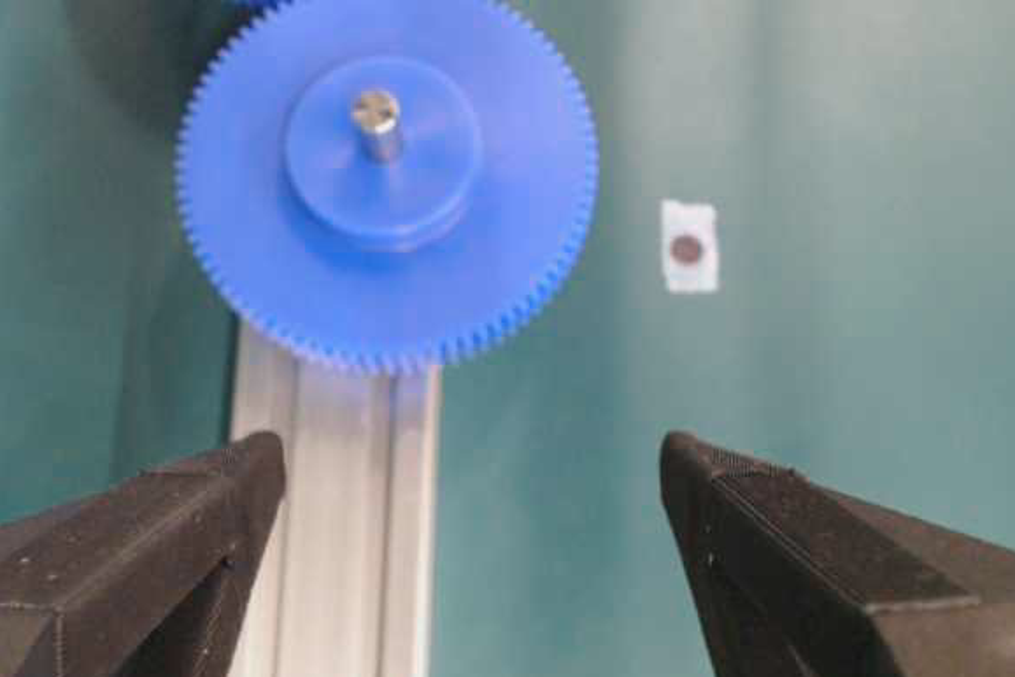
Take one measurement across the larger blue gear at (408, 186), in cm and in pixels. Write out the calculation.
True span ≈ 11.7 cm
Opposite edges: (179, 186), (595, 186)
Apparent span = 595 - 179 = 416 px
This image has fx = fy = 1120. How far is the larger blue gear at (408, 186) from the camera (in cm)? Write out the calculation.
Distance = focal length × true span / apparent span = 1120 × 11.7 / 416 = 31.5 cm
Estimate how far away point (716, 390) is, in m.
0.35
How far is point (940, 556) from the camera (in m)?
0.11
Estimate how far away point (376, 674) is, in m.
0.33
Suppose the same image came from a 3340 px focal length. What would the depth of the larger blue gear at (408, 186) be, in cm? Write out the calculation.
Distance = focal length × true span / apparent span = 3340 × 11.7 / 416 = 93.9 cm
